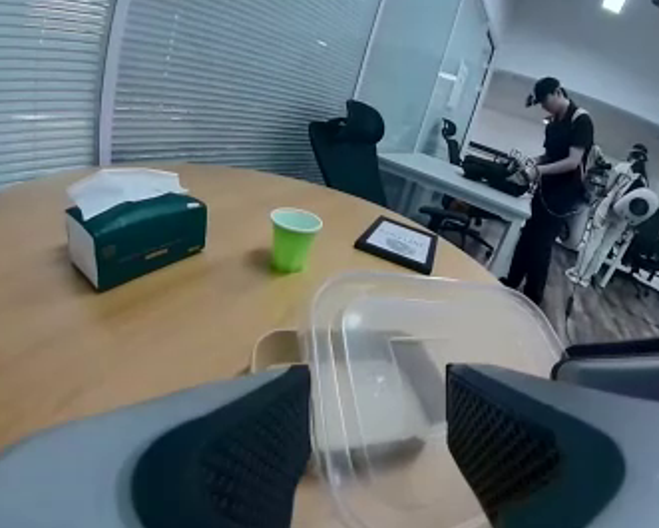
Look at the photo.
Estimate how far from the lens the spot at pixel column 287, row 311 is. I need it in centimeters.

around 37.0 cm

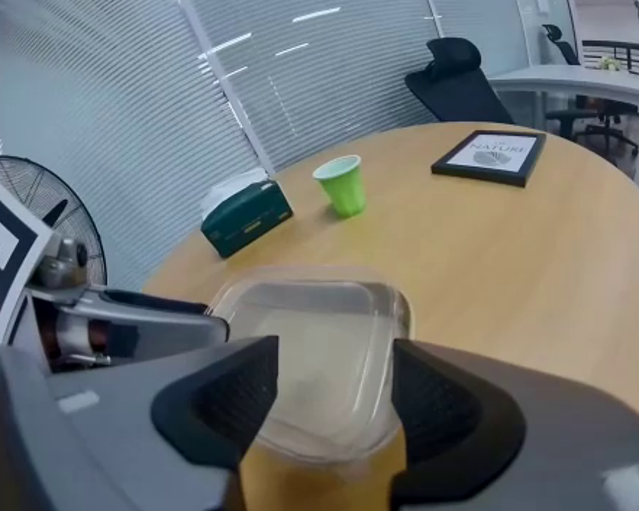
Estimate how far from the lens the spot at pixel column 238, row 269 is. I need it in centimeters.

around 35.0 cm

